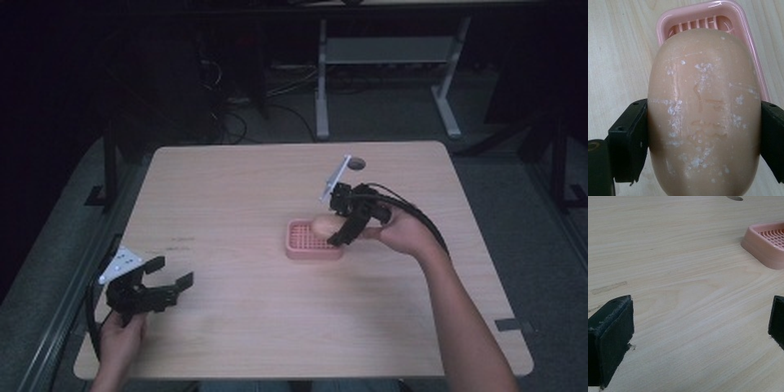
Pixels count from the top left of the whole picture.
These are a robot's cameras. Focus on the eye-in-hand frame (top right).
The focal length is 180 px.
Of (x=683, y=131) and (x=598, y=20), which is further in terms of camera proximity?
(x=598, y=20)

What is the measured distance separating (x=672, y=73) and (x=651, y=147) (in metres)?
0.04

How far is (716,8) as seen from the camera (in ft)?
0.54

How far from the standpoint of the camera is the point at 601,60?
18.9 cm

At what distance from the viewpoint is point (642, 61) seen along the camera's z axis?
0.623 feet

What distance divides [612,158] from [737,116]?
50 millimetres

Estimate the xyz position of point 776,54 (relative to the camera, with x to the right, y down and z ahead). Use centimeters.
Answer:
(9.9, -4.8, 19.6)

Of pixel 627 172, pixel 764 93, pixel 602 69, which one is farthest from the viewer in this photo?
pixel 602 69

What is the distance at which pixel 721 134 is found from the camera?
0.07 metres

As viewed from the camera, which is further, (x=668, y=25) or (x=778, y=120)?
(x=668, y=25)

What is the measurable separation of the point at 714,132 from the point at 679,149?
15mm

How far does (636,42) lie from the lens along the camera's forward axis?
0.19m

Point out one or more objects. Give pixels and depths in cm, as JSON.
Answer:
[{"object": "pink slatted soap dish", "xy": [703, 18], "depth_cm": 16.5}]

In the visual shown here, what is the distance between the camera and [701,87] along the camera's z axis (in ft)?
0.23

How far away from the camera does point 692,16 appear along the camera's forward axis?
163mm

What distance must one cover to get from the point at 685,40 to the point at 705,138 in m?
0.04

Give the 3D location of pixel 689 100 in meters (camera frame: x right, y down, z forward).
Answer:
(0.001, 0.001, 0.070)

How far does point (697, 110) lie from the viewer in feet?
0.23
